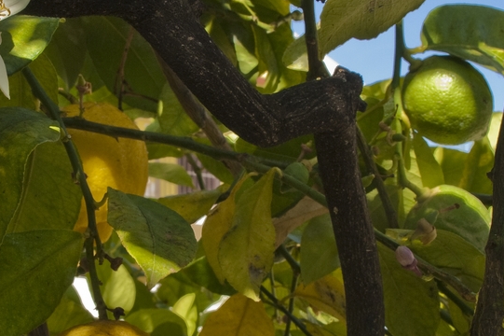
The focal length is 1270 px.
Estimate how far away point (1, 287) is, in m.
0.510
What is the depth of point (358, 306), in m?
0.574
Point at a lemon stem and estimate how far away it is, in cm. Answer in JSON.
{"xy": [82, 187], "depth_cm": 53.1}
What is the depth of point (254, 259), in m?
0.597
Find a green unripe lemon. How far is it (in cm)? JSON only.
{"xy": [448, 101], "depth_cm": 70.2}
